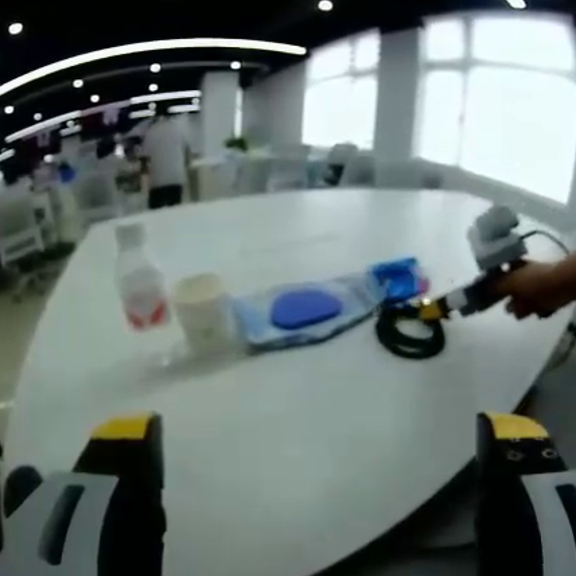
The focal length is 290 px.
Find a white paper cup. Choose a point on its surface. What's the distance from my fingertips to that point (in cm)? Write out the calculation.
Where the fingertips would meet: pixel (310, 409), depth ≈ 12.4 cm
White paper cup: pixel (201, 302), depth ≈ 29.0 cm
Ahead = object depth − fingertip depth = 29.0 − 12.4 = 16.6 cm
Right of the fingertips ≈ -12.1 cm
Down from the fingertips ≈ -4.7 cm
Straight-line distance = √(ahead² + right² + down²) = √(16.6² + (-12.1)² + (-4.7)²) = 21.1 cm
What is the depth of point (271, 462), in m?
0.222
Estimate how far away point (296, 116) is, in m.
4.275
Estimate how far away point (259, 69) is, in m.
4.673
